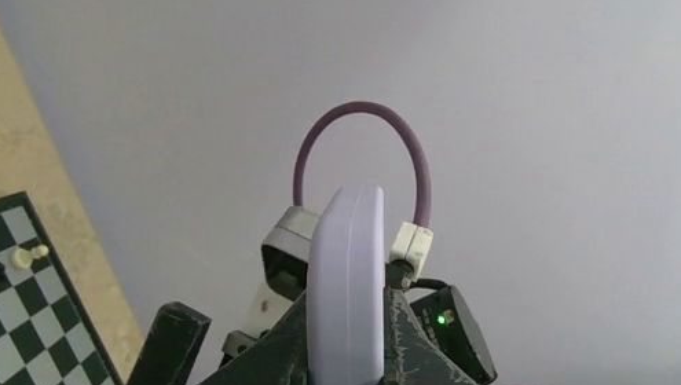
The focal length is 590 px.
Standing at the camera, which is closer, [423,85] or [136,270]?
[423,85]

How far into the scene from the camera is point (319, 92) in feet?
2.620

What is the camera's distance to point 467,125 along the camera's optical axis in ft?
2.595

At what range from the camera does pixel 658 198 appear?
78.2 cm

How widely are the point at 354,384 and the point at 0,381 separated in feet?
1.846

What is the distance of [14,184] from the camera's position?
0.700 m

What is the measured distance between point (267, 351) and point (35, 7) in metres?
0.856

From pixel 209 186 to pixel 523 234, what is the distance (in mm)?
437

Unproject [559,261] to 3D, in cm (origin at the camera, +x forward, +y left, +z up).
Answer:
(80.0, -30.6, -9.7)

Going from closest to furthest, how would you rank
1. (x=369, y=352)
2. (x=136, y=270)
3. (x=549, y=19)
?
(x=369, y=352) → (x=549, y=19) → (x=136, y=270)

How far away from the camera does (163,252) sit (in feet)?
2.764

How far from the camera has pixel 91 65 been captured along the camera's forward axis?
0.816 meters

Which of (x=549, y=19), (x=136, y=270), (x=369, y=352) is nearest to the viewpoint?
(x=369, y=352)

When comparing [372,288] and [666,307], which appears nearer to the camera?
[372,288]

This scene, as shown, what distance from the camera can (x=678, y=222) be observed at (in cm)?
78.1

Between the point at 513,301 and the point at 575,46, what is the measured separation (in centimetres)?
35.9

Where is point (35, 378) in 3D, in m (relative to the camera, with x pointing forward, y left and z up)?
(0.586, 0.292, -0.179)

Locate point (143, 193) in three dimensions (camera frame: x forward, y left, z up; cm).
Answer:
(83.3, 26.7, -0.1)

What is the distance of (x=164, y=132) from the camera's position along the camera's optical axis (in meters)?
0.821

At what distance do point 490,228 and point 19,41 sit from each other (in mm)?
680

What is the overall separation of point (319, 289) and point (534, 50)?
75.4 centimetres

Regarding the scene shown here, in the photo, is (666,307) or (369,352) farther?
(666,307)

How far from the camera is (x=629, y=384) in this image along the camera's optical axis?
80.2 cm
